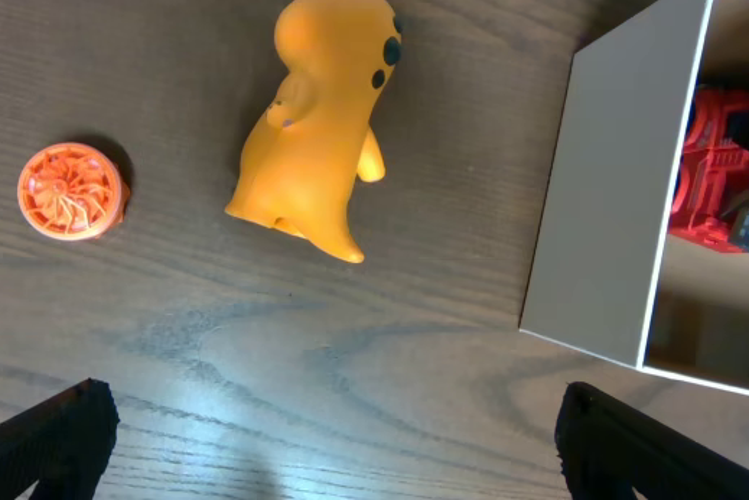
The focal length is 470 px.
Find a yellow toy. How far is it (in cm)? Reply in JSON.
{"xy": [312, 143], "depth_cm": 22.0}
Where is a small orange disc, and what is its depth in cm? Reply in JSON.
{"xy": [74, 194], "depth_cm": 24.5}
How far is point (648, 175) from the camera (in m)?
0.216
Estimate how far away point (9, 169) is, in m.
0.265
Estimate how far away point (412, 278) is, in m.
0.294
